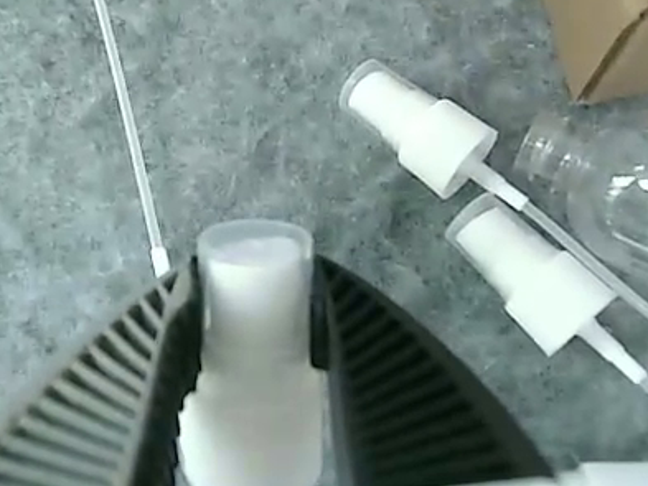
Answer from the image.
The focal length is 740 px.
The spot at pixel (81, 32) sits 22 cm from the camera.
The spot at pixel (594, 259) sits 19 cm from the camera.
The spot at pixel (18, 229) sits 21 cm from the camera.
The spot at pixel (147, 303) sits 12 cm from the camera.
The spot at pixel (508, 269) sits 18 cm from the camera.
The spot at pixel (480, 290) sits 19 cm from the camera.
